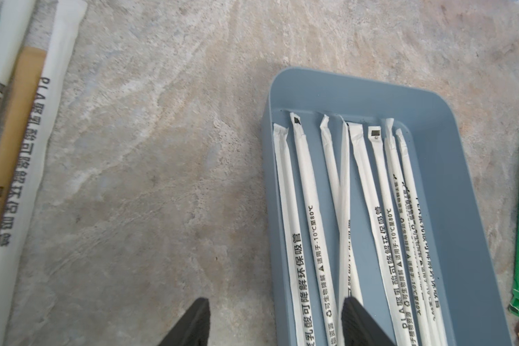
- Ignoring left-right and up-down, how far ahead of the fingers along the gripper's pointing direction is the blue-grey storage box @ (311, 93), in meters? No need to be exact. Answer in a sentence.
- Counting only the direction the gripper points, the blue-grey storage box @ (311, 93) is ahead of the jaw tips by 0.13 meters.
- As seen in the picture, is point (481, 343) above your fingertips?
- No.
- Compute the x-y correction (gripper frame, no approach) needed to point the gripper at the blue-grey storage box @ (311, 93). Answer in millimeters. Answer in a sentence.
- The sideways and vertical offset from the gripper's axis to the blue-grey storage box @ (311, 93) is 26 millimeters to the right and 59 millimeters up.
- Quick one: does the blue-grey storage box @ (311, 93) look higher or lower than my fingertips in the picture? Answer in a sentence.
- The blue-grey storage box @ (311, 93) is higher in the picture.
